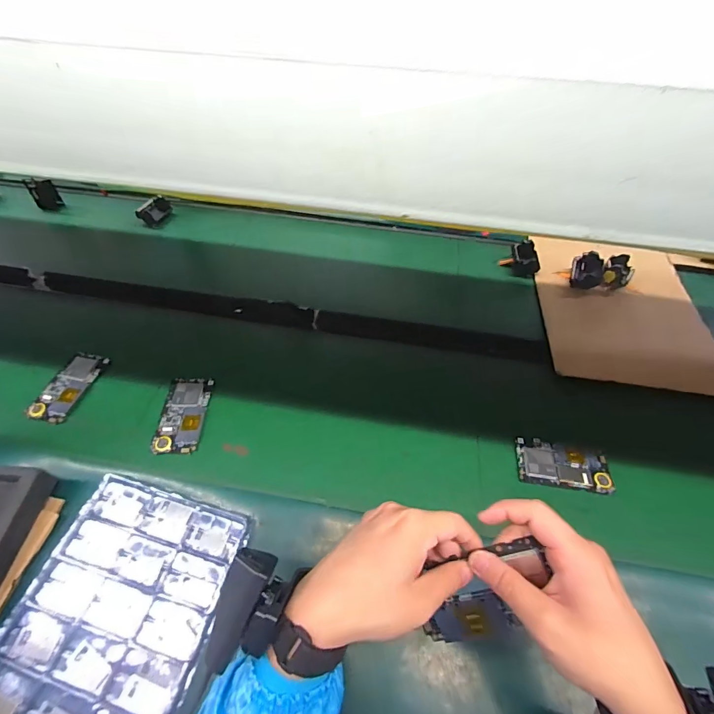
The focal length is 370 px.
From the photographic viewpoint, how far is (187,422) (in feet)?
1.804

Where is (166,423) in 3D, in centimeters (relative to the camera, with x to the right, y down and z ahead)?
(-28.1, 9.8, 54.8)

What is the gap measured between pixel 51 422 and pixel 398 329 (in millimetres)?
560

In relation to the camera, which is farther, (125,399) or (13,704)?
(125,399)

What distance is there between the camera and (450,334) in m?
0.643

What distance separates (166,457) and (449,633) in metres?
0.408

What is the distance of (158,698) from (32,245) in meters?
1.078

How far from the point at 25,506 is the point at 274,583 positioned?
0.369 meters

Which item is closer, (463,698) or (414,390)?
(463,698)

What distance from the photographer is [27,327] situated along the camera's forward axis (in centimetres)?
66.3

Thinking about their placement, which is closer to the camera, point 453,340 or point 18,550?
point 18,550

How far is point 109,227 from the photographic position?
0.846 metres

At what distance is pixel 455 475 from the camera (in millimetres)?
518

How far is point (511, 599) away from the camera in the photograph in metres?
0.271

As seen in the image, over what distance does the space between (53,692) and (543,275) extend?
939 millimetres

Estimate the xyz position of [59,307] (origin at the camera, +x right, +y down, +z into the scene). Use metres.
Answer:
(-0.552, -0.093, 0.691)

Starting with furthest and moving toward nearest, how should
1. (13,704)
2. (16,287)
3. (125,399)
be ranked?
(16,287) → (125,399) → (13,704)

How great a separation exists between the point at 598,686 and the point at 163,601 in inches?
16.14

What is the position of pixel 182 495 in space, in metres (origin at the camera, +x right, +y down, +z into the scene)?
(-0.222, 0.176, 0.473)

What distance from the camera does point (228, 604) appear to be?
0.253 metres

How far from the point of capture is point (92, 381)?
0.598 meters

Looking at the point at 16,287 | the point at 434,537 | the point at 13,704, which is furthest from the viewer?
the point at 16,287

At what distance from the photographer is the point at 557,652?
247 millimetres
